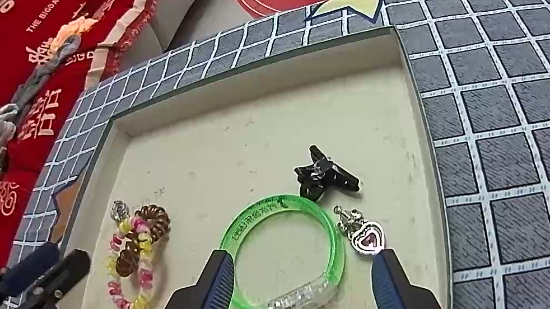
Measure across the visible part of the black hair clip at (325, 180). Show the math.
Physical size ~ 2.6 cm
Endpoints: (310, 200), (338, 164)
Size in pixels = sqrt((338 - 310)**2 + (200 - 164)**2) = 46 px
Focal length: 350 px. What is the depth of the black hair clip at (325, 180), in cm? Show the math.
Distance from the camera = focal length * physical size / size in pixels = 350 * 2.6 / 46 = 19.8 cm
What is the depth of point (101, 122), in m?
0.405
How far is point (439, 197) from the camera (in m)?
0.150
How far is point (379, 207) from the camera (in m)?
0.193
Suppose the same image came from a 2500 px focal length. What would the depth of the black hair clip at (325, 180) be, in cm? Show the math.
Distance from the camera = focal length * physical size / size in pixels = 2500 * 2.6 / 46 = 141.3 cm
